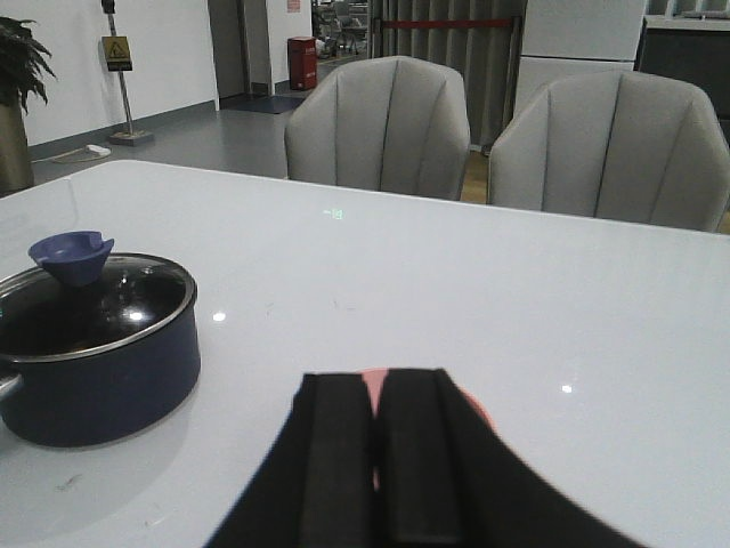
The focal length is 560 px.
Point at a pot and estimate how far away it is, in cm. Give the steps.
Position in the image: (104, 383)
Opposite edges: (100, 239), (100, 443)
Size in pixels = 443 - 239 = 204 px
Physical size ~ 16.2 cm
Distance = focal length * physical size / size in pixels = 560 * 16.2 / 204 = 44.5 cm
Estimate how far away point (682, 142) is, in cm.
116.5
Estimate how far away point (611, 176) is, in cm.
126.7
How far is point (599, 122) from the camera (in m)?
1.264
